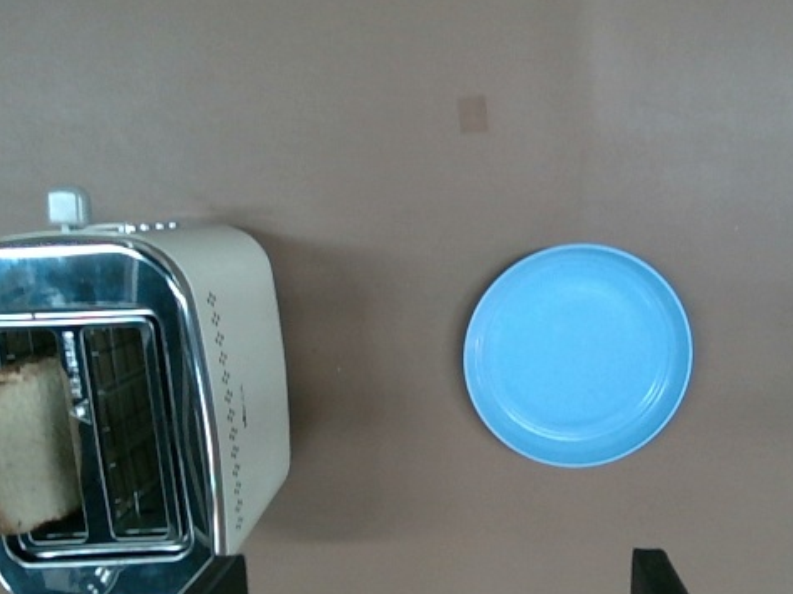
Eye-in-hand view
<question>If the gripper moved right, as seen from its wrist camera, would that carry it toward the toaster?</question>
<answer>No</answer>
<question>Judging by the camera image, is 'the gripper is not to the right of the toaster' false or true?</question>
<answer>False</answer>
